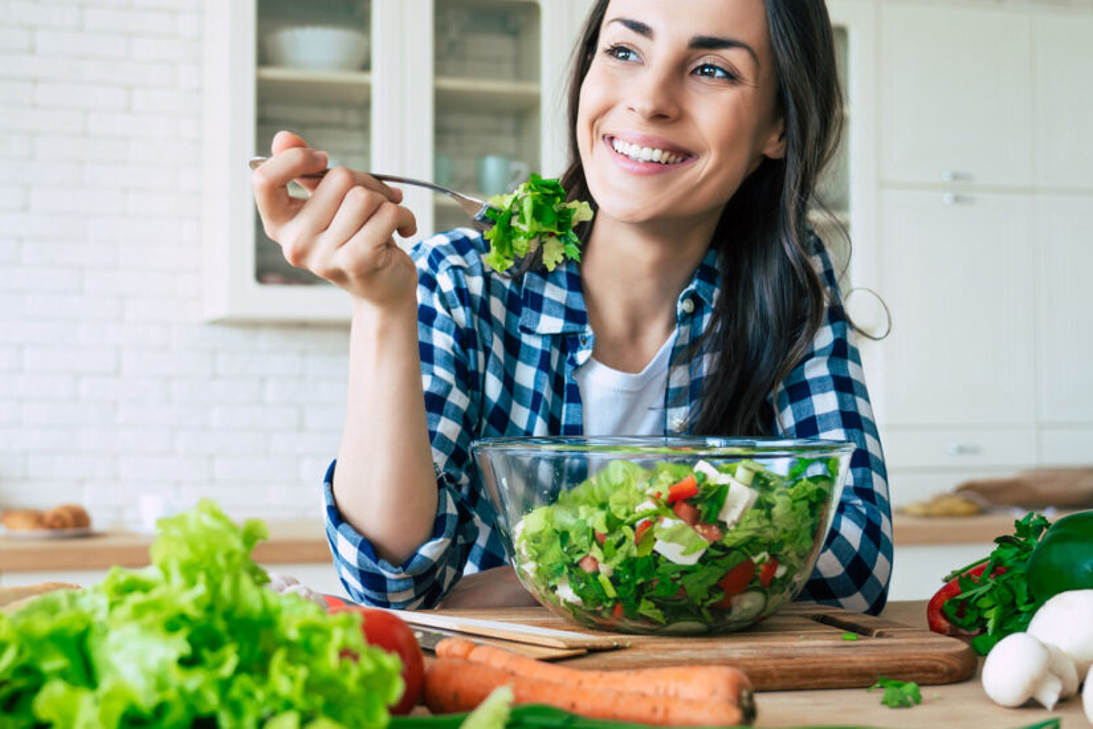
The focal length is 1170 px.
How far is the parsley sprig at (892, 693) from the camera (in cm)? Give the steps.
Opposite edges: (867, 690), (923, 698)
Actual size across the view ≈ 4.0 cm
Apparent size = √((923 − 867)² + (698 − 690)²) = 57 px
Depth = focal length × actual size ÷ apparent size = 1170 × 4.0 ÷ 57 = 82.1 cm
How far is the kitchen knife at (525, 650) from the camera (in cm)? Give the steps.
Opposite edges: (417, 639), (585, 650)
Actual size across the view ≈ 13.1 cm
Apparent size = √((585 − 417)² + (650 − 639)²) = 168 px
Depth = focal length × actual size ÷ apparent size = 1170 × 13.1 ÷ 168 = 91.2 cm
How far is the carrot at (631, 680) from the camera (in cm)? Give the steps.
Opposite edges: (436, 653), (752, 688)
Actual size across the view ≈ 19.5 cm
Apparent size = √((752 − 436)² + (688 − 653)²) = 318 px
Depth = focal length × actual size ÷ apparent size = 1170 × 19.5 ÷ 318 = 71.7 cm
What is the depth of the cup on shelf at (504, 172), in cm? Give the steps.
Opposite edges: (477, 172), (531, 172)
Actual size across the view ≈ 13.9 cm
Apparent size = 531 − 477 = 54 px
Depth = focal length × actual size ÷ apparent size = 1170 × 13.9 ÷ 54 = 301.2 cm
